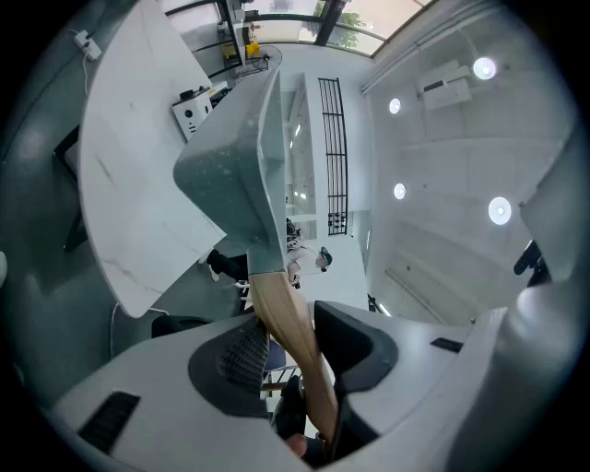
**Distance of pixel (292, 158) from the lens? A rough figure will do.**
about 5.4m

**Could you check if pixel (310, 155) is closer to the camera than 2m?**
nope

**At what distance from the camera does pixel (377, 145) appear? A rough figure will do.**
about 4.3m

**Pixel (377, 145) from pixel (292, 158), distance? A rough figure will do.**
about 3.4m

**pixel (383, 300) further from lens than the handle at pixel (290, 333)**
yep

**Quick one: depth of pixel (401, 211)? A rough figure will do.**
about 4.3m

